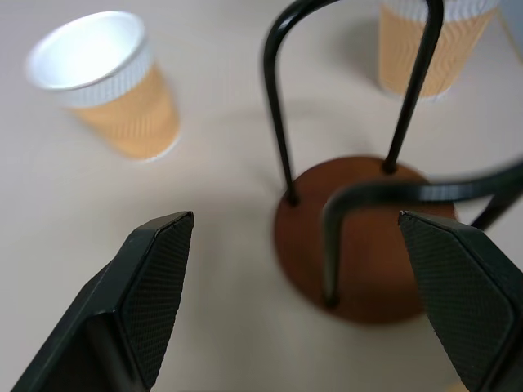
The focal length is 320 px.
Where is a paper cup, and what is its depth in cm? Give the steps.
Position in the image: (95, 61)
Endpoints: (83, 120), (146, 42)
Span in pixels = √((146 - 83)² + (120 - 42)²) = 100 px
True span ≈ 6.5 cm
Distance from the camera = focal length × true span / span in pixels = 320 × 6.5 / 100 = 20.8 cm
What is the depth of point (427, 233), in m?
0.088
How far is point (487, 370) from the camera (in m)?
0.064
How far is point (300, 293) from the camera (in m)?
0.174
